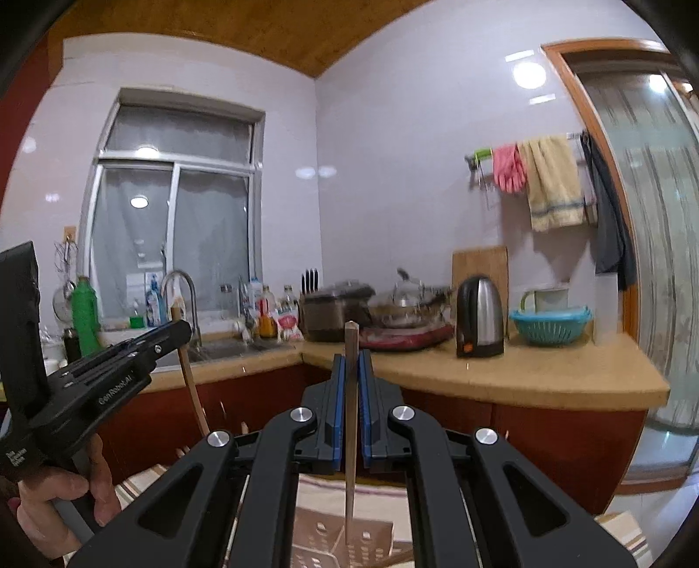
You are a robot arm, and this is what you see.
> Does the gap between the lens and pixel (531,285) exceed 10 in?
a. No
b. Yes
b.
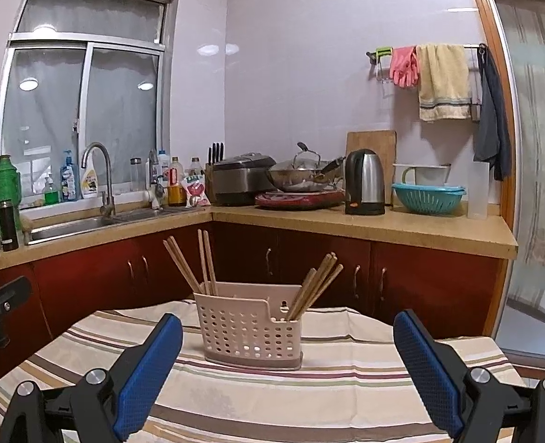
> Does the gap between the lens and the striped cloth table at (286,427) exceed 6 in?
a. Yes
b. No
a.
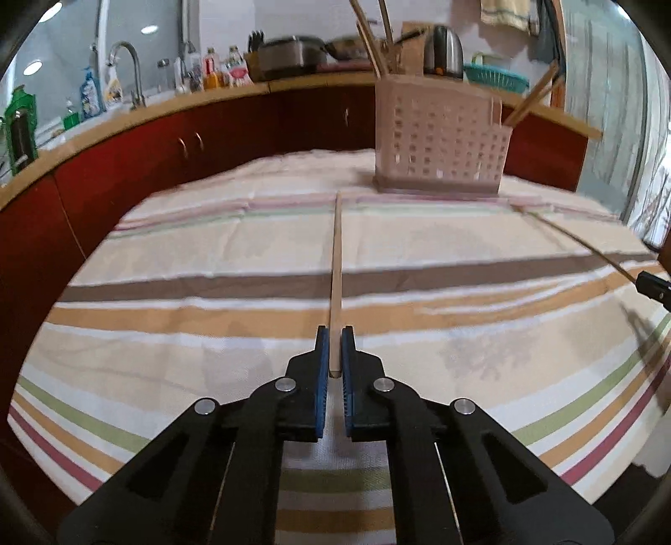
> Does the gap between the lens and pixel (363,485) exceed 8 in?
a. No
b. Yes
a.
